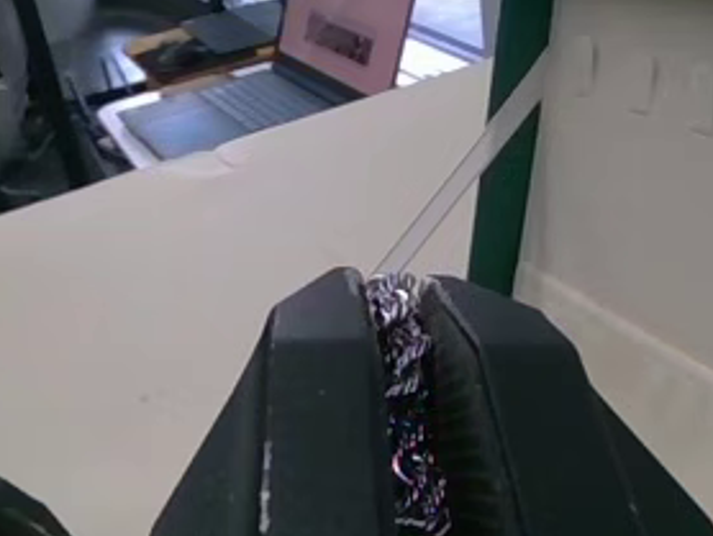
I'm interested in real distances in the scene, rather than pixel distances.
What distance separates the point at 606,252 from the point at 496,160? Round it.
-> 5 cm.
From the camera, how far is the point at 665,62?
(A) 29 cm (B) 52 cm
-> A
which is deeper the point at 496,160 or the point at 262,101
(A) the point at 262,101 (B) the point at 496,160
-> A
